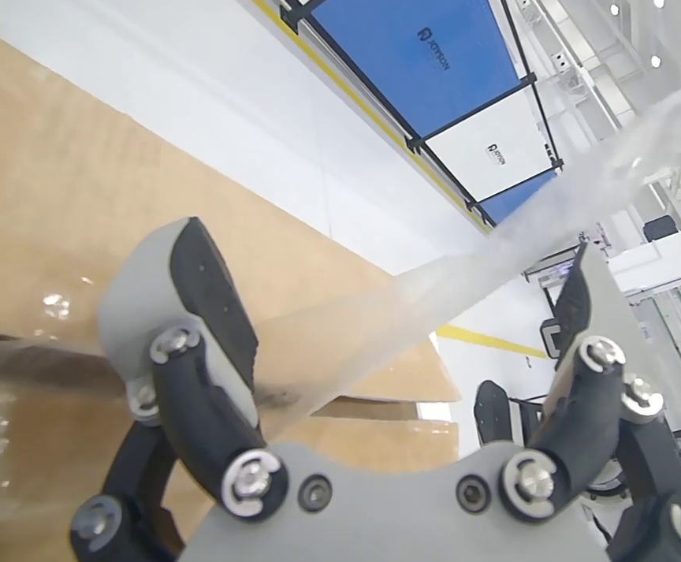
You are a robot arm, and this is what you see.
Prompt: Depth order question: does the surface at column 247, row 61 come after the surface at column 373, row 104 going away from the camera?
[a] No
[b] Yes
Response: [a] No

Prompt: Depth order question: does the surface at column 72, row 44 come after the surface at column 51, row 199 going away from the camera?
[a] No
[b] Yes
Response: [b] Yes

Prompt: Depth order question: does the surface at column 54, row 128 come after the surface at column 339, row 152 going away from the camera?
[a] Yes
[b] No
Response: [b] No

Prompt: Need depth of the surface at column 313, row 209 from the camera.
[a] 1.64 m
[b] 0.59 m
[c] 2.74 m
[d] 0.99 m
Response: [a] 1.64 m

